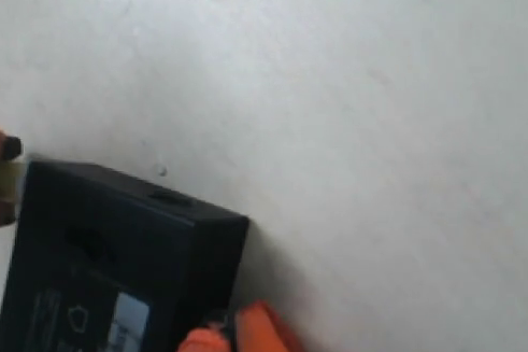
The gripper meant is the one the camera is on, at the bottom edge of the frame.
Is the tool tip left of the black box at 124,261? Answer yes or no.
No.
depth from camera for the black box at 124,261
(in centimeters)
11.0
How far is the black box at 124,261 displaced vertically from the end effector's aim, in the end effector frame? (in centimeters)
up: 2.3
